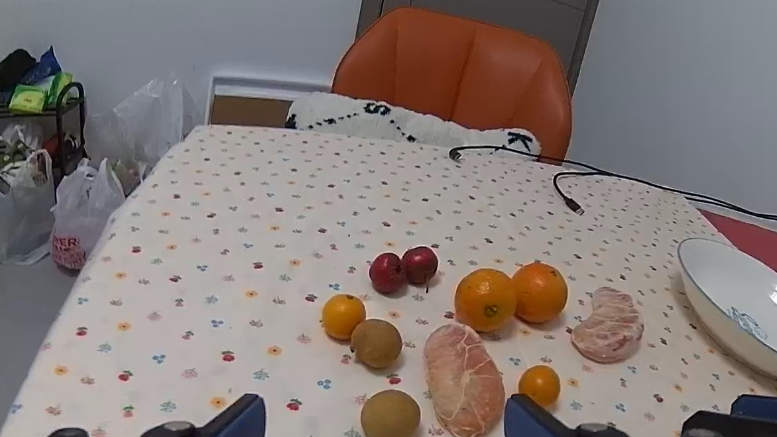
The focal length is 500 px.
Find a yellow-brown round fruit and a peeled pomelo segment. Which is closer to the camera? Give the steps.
Yellow-brown round fruit: at (391, 412), depth ≈ 21.7 cm
Peeled pomelo segment: at (465, 382), depth ≈ 24.7 cm
Comparison: 21.7 < 24.7
Answer: yellow-brown round fruit
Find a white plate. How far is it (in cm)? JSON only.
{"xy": [752, 310], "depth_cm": 40.2}
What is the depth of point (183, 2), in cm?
139.3
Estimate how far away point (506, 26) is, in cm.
161.0
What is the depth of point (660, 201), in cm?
62.9
